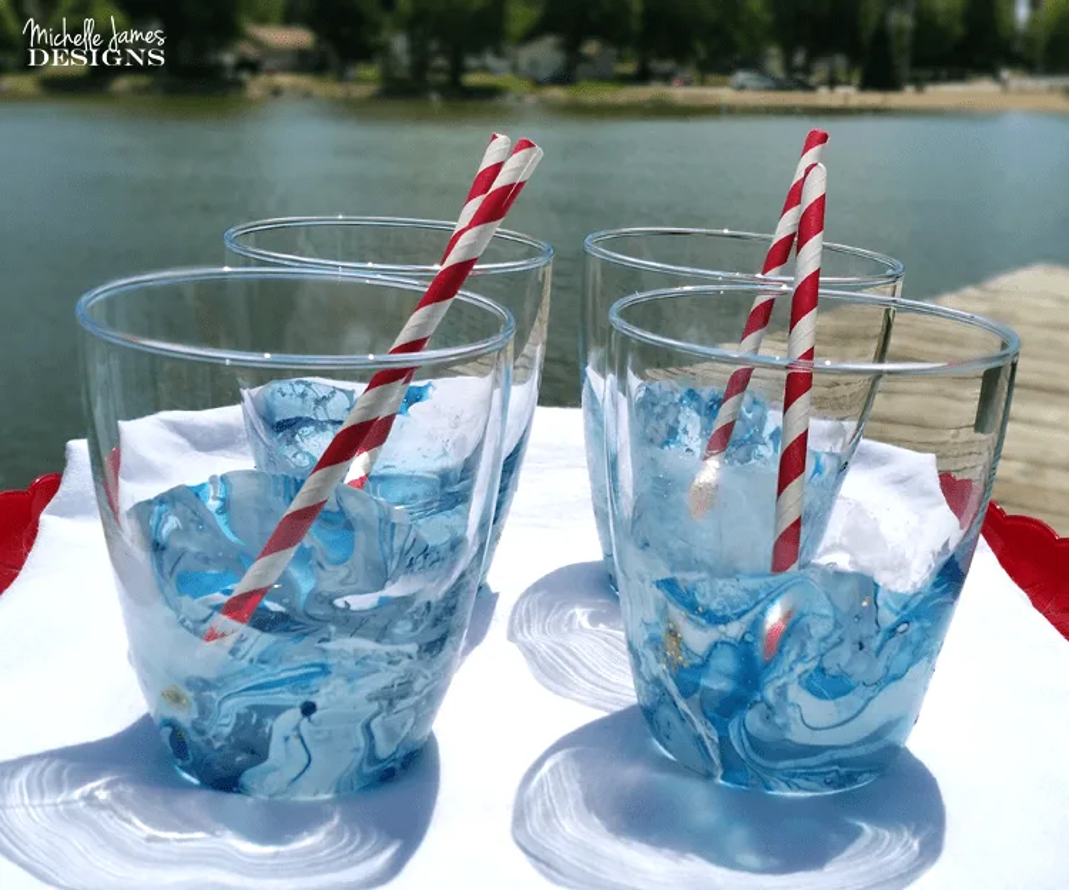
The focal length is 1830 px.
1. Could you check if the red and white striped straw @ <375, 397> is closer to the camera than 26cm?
no
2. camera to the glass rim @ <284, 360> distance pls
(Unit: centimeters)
34.8cm
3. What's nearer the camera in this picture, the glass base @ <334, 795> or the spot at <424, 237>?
the glass base @ <334, 795>
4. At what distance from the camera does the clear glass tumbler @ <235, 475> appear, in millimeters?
403mm
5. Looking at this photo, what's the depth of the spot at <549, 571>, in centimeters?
50.1cm
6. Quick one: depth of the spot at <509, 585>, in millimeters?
490mm
